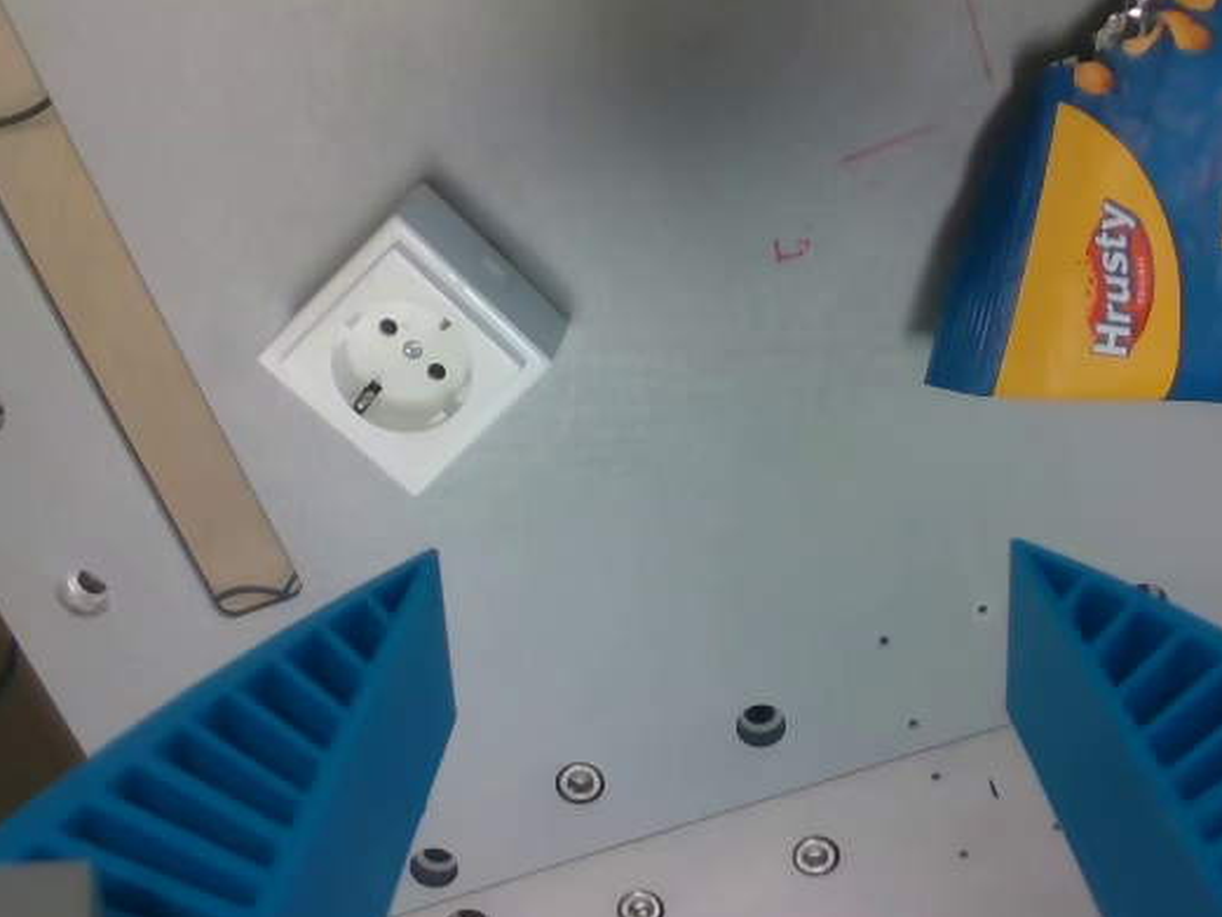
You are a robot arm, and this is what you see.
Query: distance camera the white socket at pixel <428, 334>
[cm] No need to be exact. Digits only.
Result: 34
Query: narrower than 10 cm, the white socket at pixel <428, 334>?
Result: Yes
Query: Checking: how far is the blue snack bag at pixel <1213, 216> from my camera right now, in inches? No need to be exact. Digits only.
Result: 13
